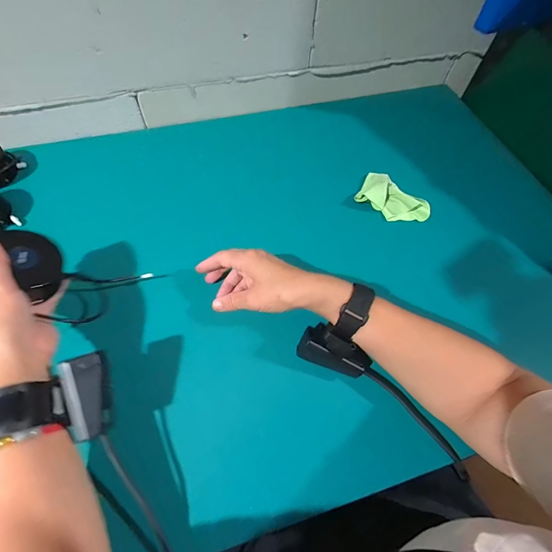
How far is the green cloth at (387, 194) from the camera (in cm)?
47.5
